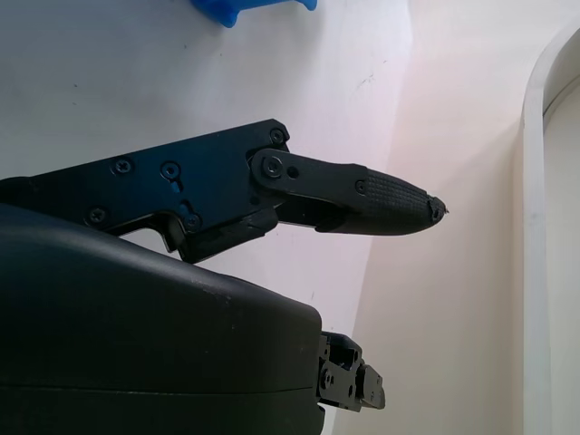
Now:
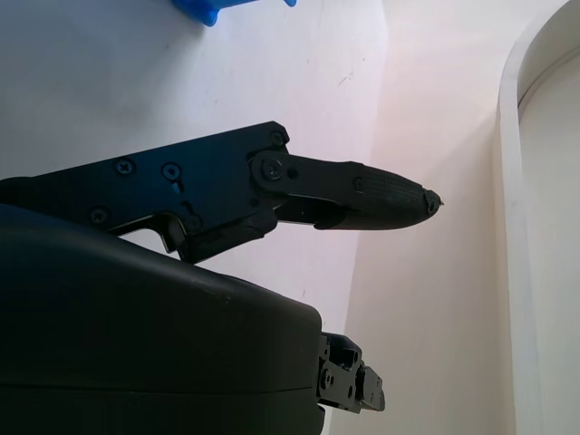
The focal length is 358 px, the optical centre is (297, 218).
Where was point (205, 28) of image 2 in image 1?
[224, 29]
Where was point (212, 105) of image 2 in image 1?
[227, 105]
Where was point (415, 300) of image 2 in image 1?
[424, 308]
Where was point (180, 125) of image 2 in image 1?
[195, 124]
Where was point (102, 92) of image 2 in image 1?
[120, 90]
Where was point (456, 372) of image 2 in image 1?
[462, 385]
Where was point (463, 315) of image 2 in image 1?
[473, 327]
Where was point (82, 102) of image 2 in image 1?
[100, 99]
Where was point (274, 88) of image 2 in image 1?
[291, 89]
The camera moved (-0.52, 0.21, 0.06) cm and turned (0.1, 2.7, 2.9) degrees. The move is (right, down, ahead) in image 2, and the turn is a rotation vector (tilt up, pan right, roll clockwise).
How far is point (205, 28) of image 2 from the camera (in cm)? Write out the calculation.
In image 1: (224, 29)
Lens distortion: small
Corrected for the turn = (224, 29) rotated by (-0.1, -2.7, -2.9) degrees = (197, 32)
Parallax in x = 197 - 205 = -8 px, too small to triangulate
Estimated depth ≈ 23.3 cm
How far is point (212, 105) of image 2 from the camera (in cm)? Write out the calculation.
In image 1: (227, 105)
Lens distortion: small
Corrected for the turn = (227, 105) rotated by (-0.1, -2.7, -2.9) degrees = (204, 109)
Parallax in x = 204 - 212 = -8 px, too small to triangulate
Estimated depth ≈ 24.0 cm
